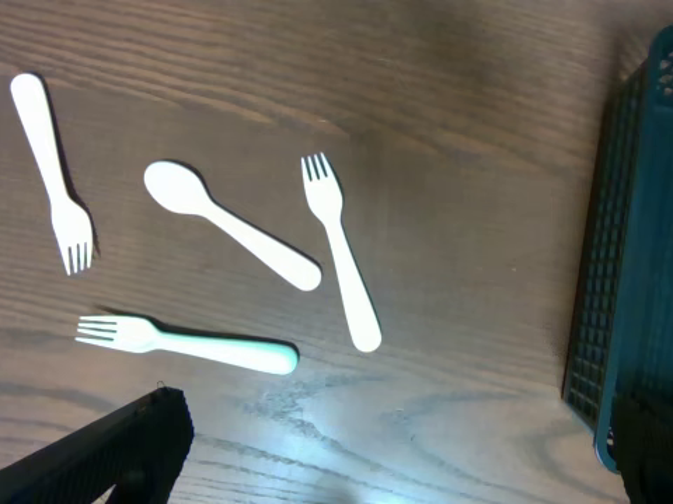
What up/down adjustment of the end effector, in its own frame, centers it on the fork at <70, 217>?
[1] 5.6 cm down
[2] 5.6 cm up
1
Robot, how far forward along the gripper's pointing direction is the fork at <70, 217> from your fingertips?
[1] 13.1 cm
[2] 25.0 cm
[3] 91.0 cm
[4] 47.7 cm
2
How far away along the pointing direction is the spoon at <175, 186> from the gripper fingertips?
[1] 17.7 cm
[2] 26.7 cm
2
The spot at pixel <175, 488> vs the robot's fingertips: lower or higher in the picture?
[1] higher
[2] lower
2
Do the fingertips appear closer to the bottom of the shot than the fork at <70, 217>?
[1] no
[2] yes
2
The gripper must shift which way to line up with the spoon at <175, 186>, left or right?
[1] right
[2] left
2
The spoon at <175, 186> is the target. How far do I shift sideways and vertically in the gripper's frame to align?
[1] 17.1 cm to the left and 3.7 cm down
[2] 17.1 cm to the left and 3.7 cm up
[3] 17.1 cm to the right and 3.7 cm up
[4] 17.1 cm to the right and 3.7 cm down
1
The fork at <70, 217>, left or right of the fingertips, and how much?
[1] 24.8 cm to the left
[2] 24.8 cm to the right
1
